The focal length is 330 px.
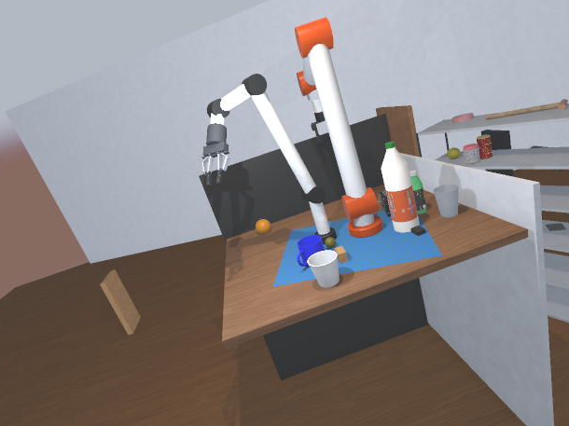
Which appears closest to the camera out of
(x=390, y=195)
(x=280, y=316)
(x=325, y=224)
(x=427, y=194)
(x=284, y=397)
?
(x=280, y=316)

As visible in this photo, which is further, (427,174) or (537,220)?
(427,174)

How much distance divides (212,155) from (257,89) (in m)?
0.26

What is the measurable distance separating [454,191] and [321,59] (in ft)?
2.07

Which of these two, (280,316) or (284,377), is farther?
(284,377)

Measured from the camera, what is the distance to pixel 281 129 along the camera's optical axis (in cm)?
110.9

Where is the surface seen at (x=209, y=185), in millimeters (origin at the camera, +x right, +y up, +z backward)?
(-240, 90, -1062)

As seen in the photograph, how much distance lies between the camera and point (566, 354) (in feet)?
5.11

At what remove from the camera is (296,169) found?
1166 mm

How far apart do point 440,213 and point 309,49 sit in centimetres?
72.6

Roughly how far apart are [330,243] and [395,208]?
0.26 metres

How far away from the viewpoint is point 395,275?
934 millimetres

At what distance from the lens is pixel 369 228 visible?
1.19 meters

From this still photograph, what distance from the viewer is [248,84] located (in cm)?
102.5

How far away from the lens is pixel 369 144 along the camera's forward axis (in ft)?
5.34

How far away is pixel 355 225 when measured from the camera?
124.2 centimetres

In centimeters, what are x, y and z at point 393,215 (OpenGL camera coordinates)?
(38.1, -1.0, -115.9)
